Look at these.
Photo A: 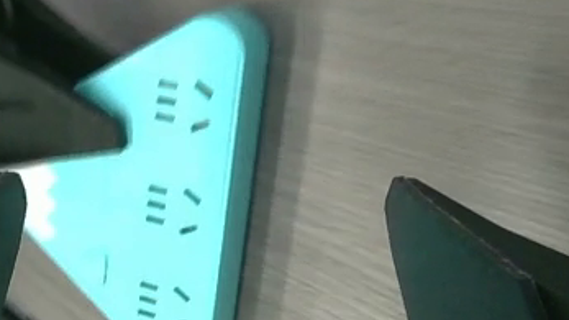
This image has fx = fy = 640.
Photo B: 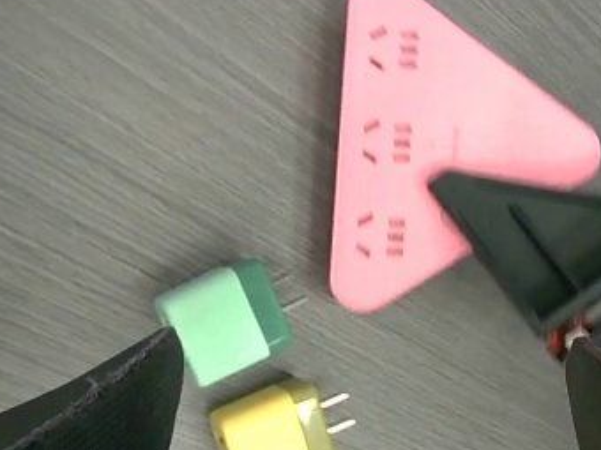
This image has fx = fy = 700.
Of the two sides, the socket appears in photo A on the left.
